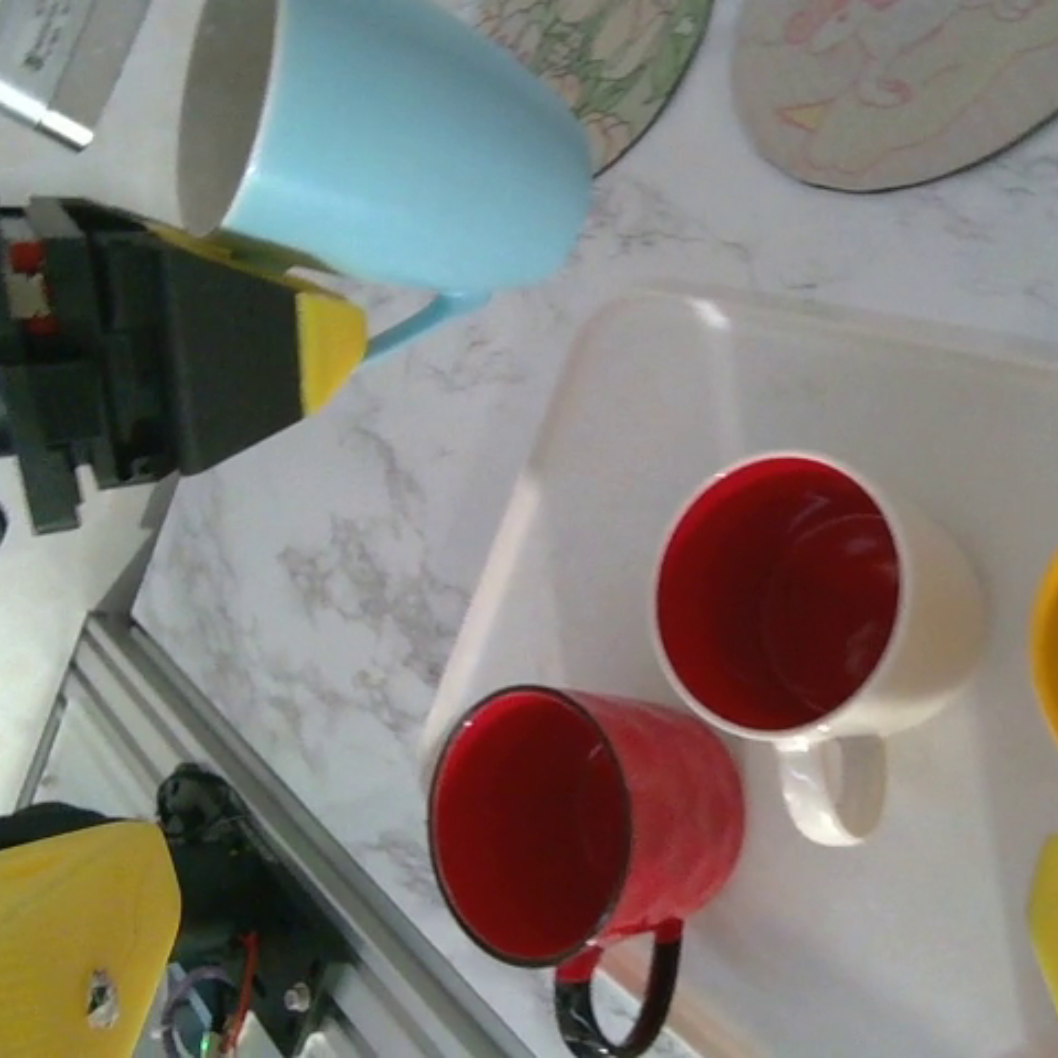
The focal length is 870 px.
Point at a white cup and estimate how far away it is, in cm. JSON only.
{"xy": [814, 607], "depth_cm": 31.7}
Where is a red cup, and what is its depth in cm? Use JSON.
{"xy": [585, 810], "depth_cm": 35.9}
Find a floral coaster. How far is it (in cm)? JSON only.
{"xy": [613, 56], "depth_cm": 44.9}
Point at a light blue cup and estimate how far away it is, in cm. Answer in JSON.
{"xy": [364, 142], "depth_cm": 21.6}
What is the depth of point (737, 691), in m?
0.285
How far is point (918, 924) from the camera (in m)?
0.284
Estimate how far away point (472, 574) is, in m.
0.443
